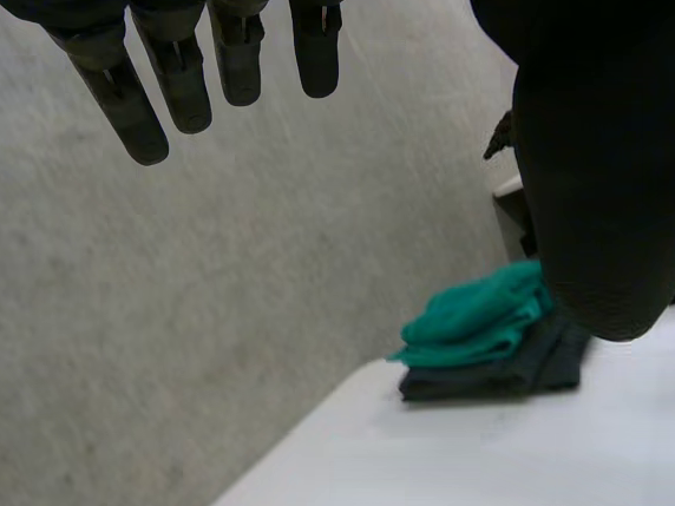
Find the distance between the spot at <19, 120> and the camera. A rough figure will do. 618 millimetres.
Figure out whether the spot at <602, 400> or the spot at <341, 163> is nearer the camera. The spot at <602, 400>.
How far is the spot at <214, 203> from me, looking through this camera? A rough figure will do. 808 millimetres.
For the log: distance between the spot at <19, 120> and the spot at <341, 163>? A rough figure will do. 655 millimetres.
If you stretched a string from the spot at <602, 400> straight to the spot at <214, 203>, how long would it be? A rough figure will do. 638 millimetres.
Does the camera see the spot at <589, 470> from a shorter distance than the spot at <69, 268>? Yep.
